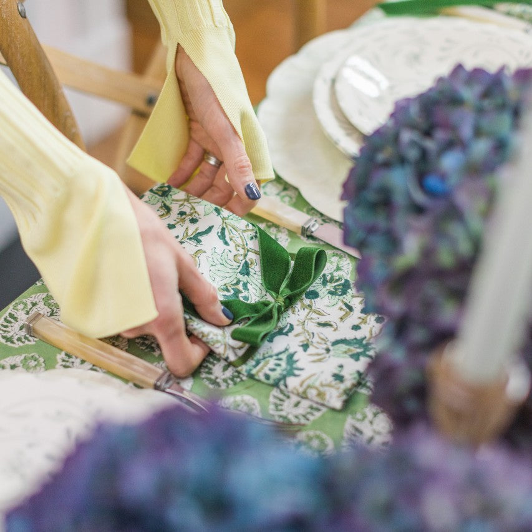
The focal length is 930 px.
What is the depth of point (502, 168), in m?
0.498
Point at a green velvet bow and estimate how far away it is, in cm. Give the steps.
Position in the image: (276, 289)
Edges: (232, 363), (302, 247)
Size in the image = √((302 − 232)² + (363 − 247)²) = 135 px
Actual size ≈ 11.0 cm
Depth = focal length × actual size / size in the image = 930 × 11.0 / 135 = 75.8 cm
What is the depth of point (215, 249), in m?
0.764
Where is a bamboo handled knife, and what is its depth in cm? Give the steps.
Position in the image: (111, 360)
Edges: (27, 320), (206, 405)
Size in the image = √((206 − 27)² + (405 − 320)²) = 198 px
Actual size ≈ 15.0 cm
Depth = focal length × actual size / size in the image = 930 × 15.0 / 198 = 70.5 cm
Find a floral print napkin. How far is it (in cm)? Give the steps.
Position in the image: (301, 332)
Edges: (149, 190), (355, 383)
Size in the image = √((355 − 149)² + (383 − 190)²) = 282 px
Actual size ≈ 22.4 cm
Depth = focal length × actual size / size in the image = 930 × 22.4 / 282 = 73.9 cm
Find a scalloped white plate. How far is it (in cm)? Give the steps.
Position in the image: (302, 123)
Edges: (310, 41), (310, 204)
Size in the image = 204 − 41 = 163 px
Actual size ≈ 16.7 cm
Depth = focal length × actual size / size in the image = 930 × 16.7 / 163 = 95.3 cm
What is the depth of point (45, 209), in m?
0.665
